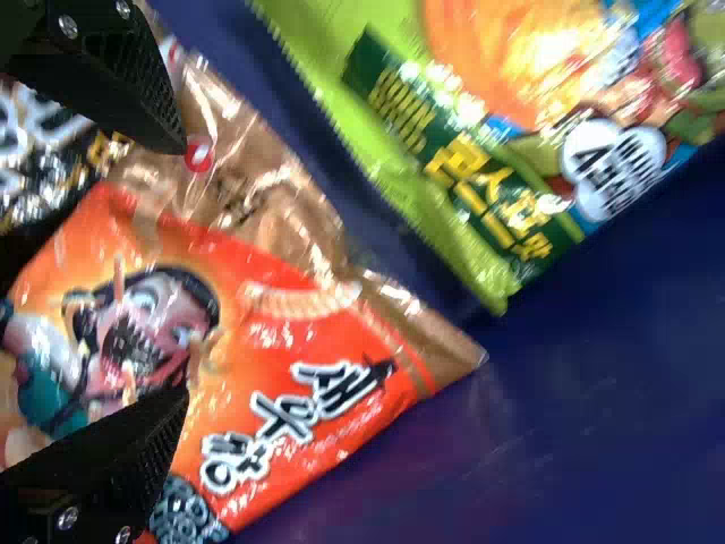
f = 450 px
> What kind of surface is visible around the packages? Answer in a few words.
A smooth, dark blue surface.
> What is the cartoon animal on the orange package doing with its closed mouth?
The cartoon figure on the orange package looks like a person, and its mouth is wide open.
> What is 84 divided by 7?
84 divided by 7 is 12.
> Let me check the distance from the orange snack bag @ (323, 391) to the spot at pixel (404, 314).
Approximately 49 millimetres.
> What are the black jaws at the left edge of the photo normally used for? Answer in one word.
Gripping
